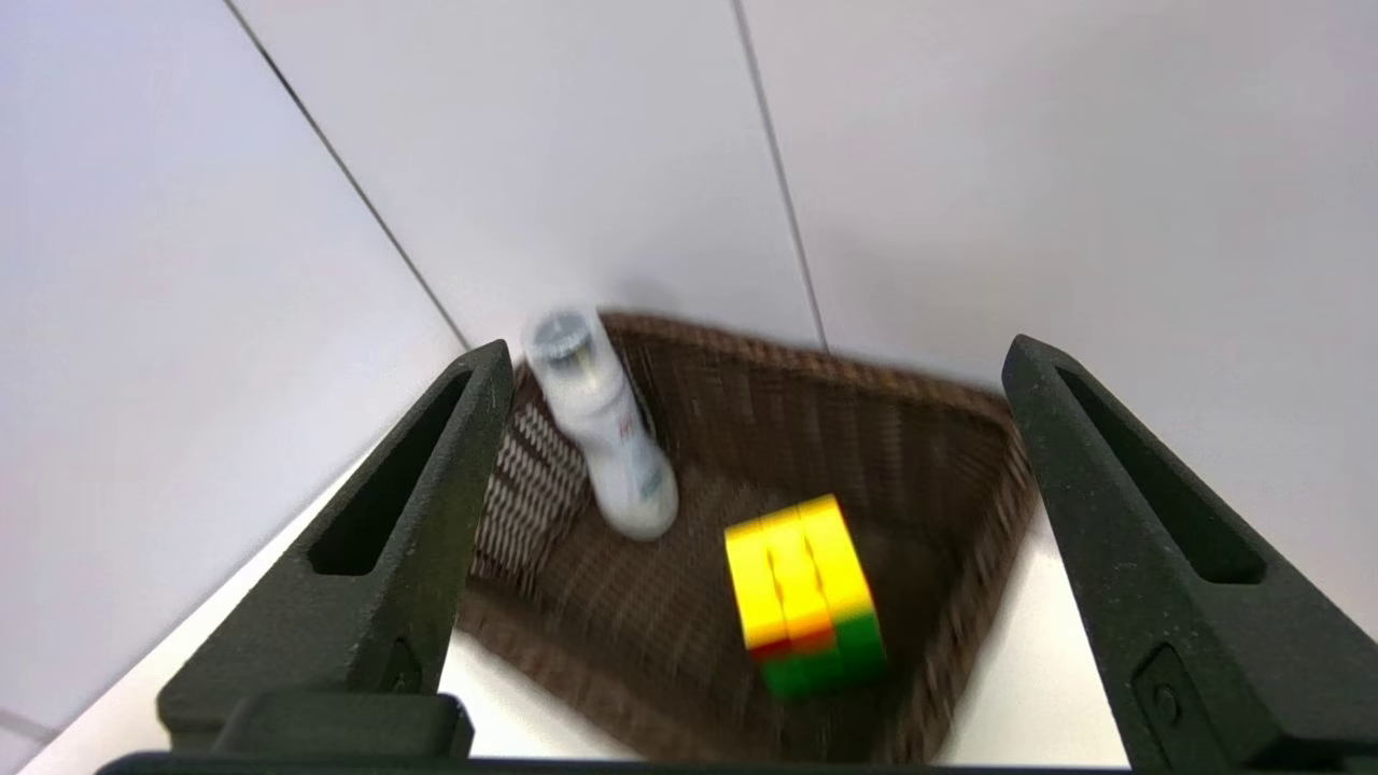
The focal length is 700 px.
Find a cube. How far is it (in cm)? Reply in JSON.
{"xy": [807, 592], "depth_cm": 29.5}
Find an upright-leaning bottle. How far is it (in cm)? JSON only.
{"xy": [607, 431], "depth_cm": 36.3}
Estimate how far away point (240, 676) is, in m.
0.061
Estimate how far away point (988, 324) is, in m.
0.293
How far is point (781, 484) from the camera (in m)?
0.414
